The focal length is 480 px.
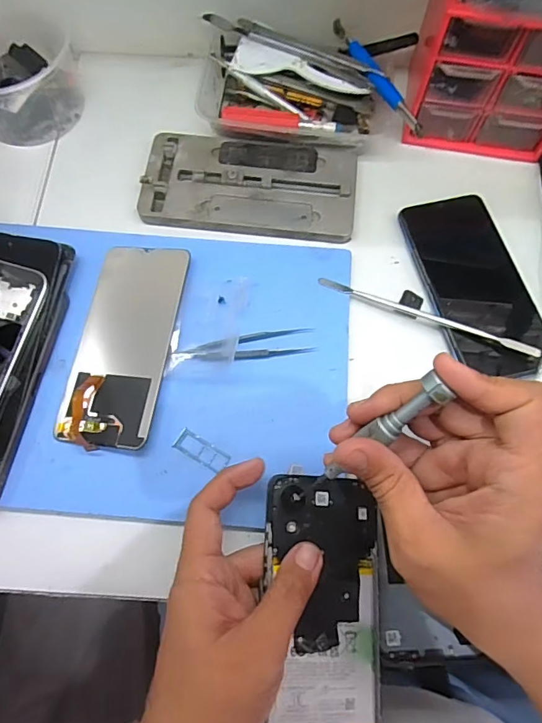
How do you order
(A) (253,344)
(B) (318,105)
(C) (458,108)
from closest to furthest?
(A) (253,344), (C) (458,108), (B) (318,105)

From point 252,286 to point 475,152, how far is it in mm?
246

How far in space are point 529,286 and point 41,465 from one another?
0.39 m

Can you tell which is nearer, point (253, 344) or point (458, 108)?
point (253, 344)

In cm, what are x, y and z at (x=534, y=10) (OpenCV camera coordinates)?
(17.8, -23.8, 32.3)

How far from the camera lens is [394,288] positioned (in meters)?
0.39

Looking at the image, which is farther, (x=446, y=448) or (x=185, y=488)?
(x=185, y=488)

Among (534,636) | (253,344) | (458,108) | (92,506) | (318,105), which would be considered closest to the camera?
(534,636)

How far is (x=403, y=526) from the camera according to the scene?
225 mm

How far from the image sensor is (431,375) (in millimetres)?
230

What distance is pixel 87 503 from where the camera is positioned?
316 millimetres

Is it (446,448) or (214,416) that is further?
(214,416)

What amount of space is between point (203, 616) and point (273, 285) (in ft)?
0.77

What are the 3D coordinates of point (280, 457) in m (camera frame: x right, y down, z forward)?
(0.007, 0.067, 0.332)

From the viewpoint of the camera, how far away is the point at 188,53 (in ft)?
1.56

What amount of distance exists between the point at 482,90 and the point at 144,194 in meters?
0.29

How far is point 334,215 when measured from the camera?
39.6 centimetres

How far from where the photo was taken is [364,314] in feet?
1.24

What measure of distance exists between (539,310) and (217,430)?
0.27m

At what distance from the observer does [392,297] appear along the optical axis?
15.03 inches

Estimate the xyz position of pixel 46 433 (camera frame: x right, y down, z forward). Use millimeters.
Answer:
(-157, 50, 333)

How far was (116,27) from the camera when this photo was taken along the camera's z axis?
1.504 feet

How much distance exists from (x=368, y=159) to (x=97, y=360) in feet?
1.42
